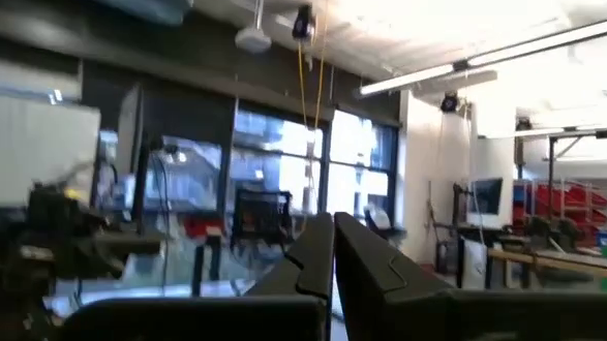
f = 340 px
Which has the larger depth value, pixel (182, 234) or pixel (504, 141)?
pixel (504, 141)
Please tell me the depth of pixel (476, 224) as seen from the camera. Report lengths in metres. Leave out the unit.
3.37
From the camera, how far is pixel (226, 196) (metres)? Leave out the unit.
3.80
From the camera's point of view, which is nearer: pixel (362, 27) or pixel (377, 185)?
pixel (362, 27)
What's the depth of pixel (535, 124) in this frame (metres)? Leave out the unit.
4.89
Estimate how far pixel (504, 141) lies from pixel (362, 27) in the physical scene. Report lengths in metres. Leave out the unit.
2.82
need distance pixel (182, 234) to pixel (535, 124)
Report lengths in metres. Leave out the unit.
5.03
